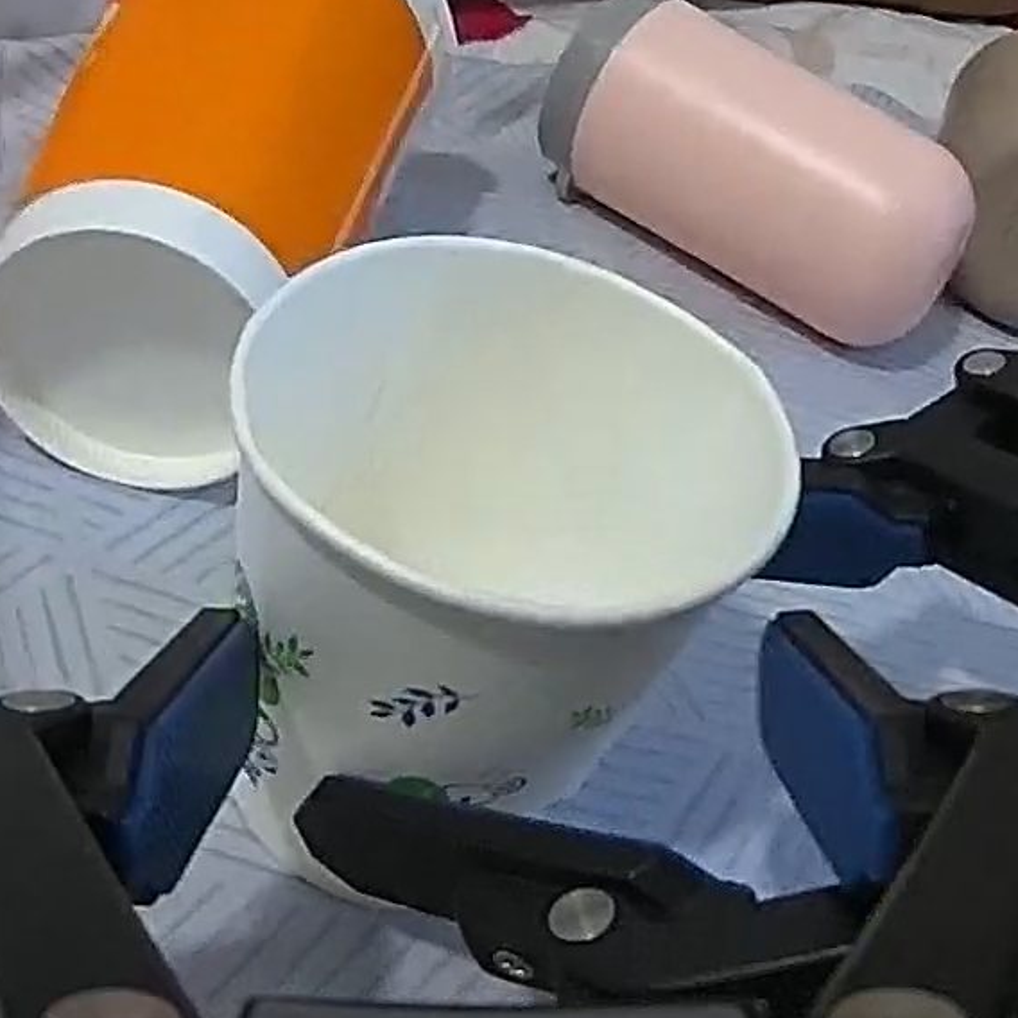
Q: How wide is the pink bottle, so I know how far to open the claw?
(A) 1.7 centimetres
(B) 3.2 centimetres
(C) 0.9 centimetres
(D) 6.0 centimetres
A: (D)
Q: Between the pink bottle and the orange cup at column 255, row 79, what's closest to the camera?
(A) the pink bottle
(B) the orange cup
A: (B)
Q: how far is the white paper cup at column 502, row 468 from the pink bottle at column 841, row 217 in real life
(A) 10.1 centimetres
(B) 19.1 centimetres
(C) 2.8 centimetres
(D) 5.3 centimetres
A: (B)
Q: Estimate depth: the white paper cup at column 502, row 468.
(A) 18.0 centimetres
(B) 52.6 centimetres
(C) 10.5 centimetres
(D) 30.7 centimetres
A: (A)
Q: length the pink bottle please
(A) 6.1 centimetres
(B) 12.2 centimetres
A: (B)
